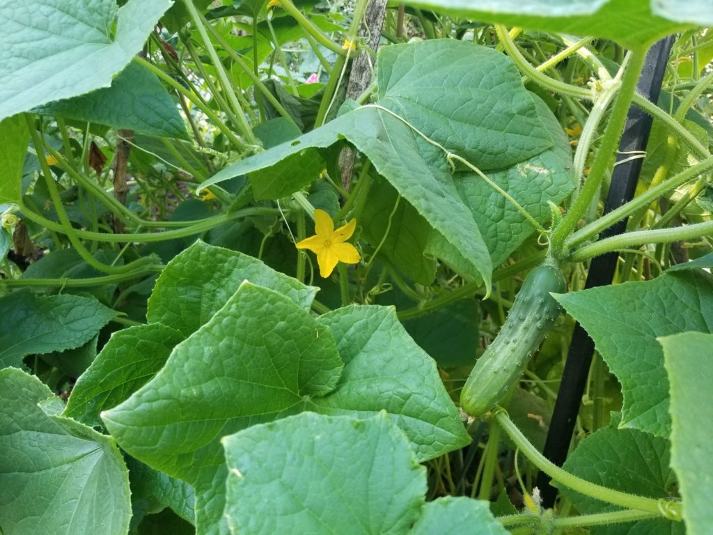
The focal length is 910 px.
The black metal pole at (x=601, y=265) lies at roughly 59.5 cm from the camera.
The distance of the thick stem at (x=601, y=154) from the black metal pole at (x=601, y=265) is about 13.0 cm.
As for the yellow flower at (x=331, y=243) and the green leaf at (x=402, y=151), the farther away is the yellow flower.
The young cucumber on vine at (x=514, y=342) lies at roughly 53.4 cm from the camera.
